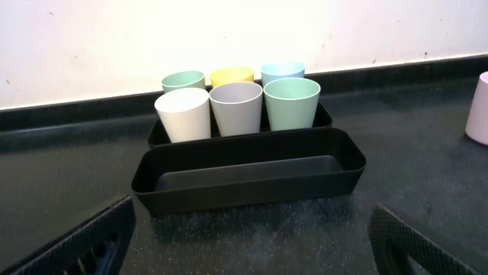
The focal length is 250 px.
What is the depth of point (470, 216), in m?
0.25
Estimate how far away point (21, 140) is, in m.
0.51
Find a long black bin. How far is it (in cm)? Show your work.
Location: (244, 187)
Edge pixels: (131, 183), (365, 157)
Apparent size = √((365 - 131)² + (183 - 157)²) = 235 px
Physical size ≈ 27.6 cm
Depth = focal length · physical size / apparent size = 250 · 27.6 / 235 = 29.4 cm
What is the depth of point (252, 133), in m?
0.34
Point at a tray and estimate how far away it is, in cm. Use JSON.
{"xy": [324, 118], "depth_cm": 38.5}
